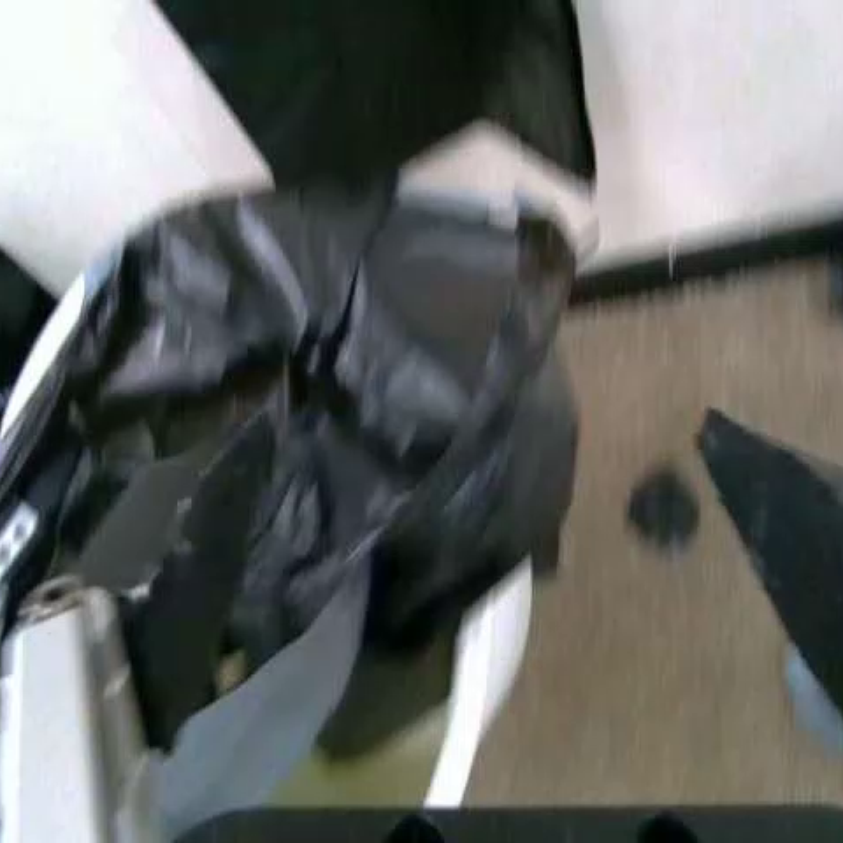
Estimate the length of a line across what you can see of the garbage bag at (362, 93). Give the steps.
True size ~ 26.5 cm
Edge pixels: (220, 93), (583, 93)
Apparent size = 583 - 220 = 363 px
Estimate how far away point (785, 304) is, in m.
0.56
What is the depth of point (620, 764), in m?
0.49
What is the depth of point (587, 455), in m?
0.60
